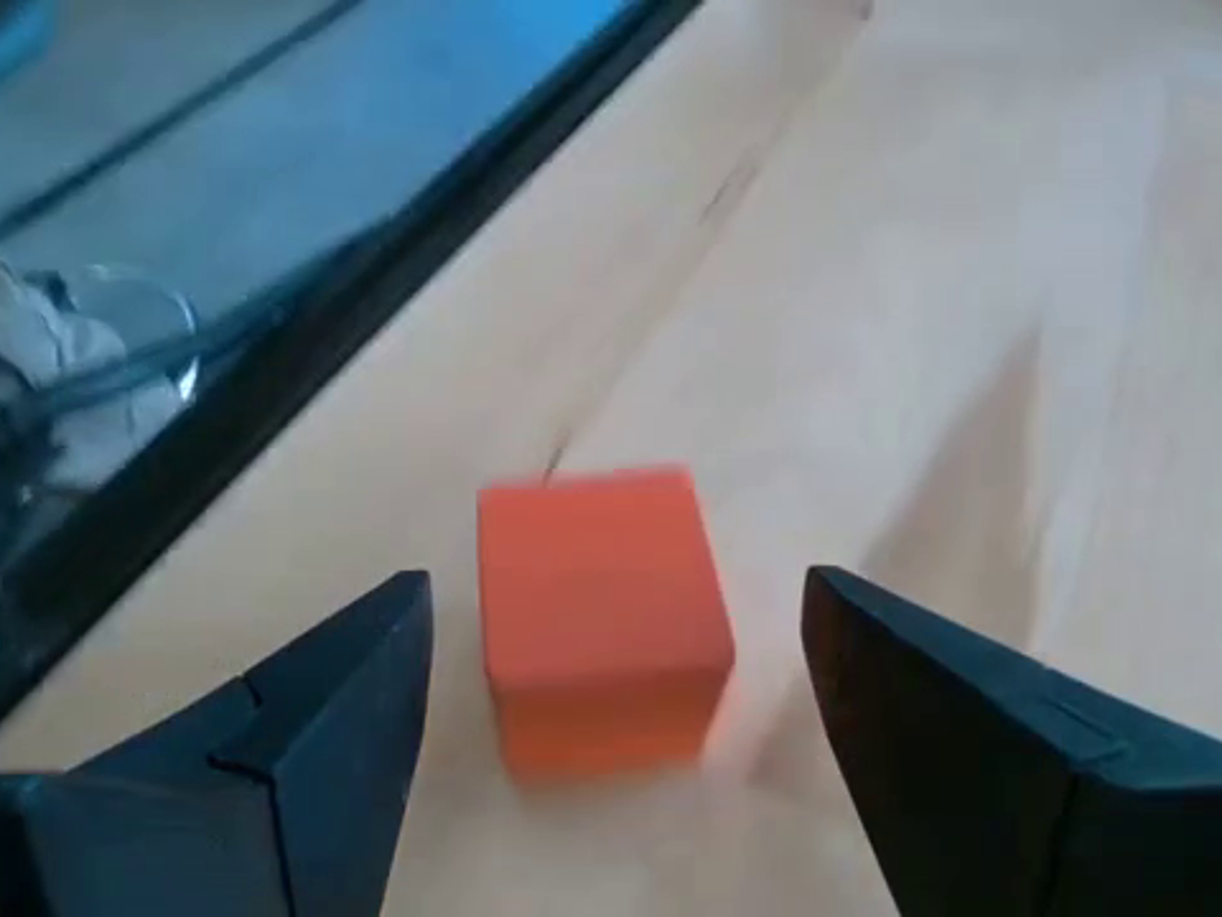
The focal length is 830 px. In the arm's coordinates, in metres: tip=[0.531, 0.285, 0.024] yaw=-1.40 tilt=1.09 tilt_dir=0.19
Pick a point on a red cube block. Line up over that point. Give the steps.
Red cube block: at (596, 612)
Going straight down, the gripper lands at: (625, 601)
Gap right in the image ≈ -0.004 m
Gap up in the image ≈ -0.008 m
Image right, in the arm's axes = (cos(yaw), sin(yaw)) = (cos(-1.40), sin(-1.40)) = (0.170, -0.985)
Image up, in the arm's axes = (-sin(yaw), cos(yaw)) = (0.985, 0.170)
Move = gap right * image right + gap up * image up = -0.004 * (0.170, -0.985) + (-0.008) * (0.985, 0.170) = (-0.009, 0.003) m
Target = tip + move = (0.531, 0.285) + (-0.009, 0.003) = (0.522, 0.288) m
Distance to move = sqrt((-0.009)^2 + 0.003^2) = 0.009 m
Lined up before moving (within 0.02 m)? 0.009 < 0.02, so yes
